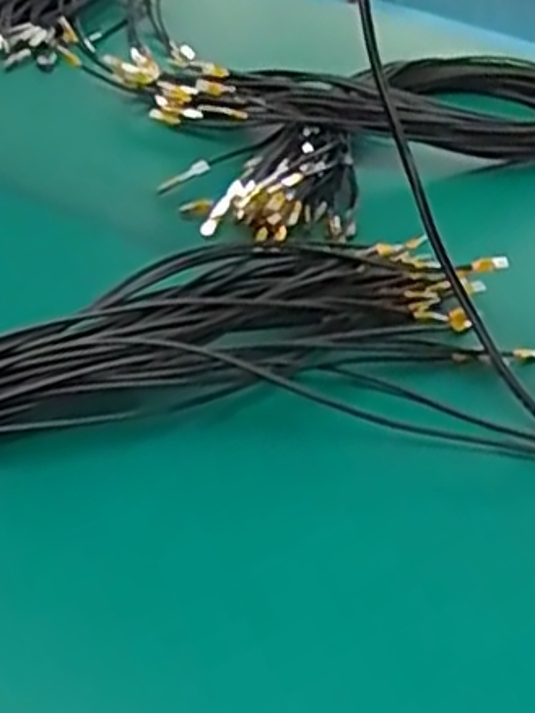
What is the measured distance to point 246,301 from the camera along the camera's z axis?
630 mm

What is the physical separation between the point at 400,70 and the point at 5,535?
619mm

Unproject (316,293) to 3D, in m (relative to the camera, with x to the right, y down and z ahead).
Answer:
(0.031, -0.041, 0.657)

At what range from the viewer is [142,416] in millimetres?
584

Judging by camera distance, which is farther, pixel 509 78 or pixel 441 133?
pixel 509 78

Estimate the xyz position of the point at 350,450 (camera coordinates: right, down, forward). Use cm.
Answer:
(4.8, 5.3, 59.7)

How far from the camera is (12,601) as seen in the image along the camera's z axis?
56.3cm

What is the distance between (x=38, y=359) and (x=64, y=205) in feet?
0.80

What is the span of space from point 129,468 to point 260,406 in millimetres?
79

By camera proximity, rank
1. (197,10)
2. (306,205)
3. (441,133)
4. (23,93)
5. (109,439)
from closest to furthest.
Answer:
(109,439)
(306,205)
(441,133)
(23,93)
(197,10)

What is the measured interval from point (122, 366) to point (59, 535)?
0.304ft

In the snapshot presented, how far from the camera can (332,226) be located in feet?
2.54

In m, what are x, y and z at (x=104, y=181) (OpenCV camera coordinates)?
(-0.125, -0.137, 0.813)

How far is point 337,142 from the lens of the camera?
840 millimetres

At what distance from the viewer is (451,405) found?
622mm

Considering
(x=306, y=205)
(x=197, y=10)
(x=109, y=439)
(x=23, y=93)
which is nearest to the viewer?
(x=109, y=439)

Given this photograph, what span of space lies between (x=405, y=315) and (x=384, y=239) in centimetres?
10.1

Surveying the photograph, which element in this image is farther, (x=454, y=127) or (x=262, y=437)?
(x=454, y=127)

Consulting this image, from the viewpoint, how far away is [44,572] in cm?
56.8

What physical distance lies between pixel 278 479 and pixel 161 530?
0.224 ft

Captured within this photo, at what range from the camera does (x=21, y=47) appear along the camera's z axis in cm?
104.4

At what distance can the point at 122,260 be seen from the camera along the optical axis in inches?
30.70

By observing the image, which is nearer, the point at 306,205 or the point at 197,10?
the point at 306,205
